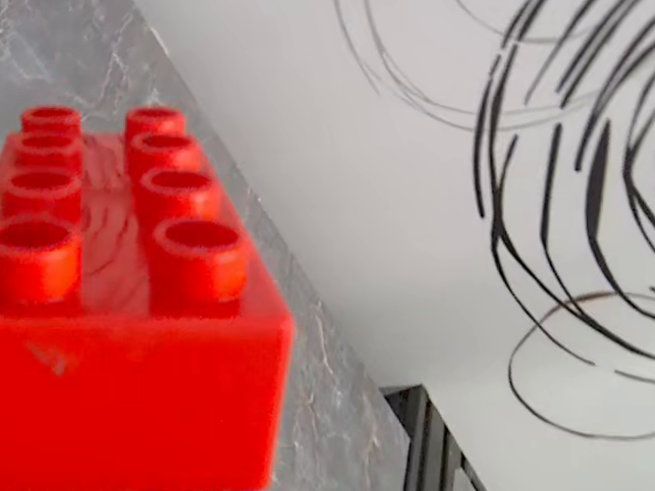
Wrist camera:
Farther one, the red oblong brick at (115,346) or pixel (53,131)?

pixel (53,131)

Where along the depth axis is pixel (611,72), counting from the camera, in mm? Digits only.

482

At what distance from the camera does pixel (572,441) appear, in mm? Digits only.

596

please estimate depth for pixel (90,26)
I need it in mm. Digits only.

378

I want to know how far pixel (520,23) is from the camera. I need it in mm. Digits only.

474

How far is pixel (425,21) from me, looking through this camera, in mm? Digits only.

477

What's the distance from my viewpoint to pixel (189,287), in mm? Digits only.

63

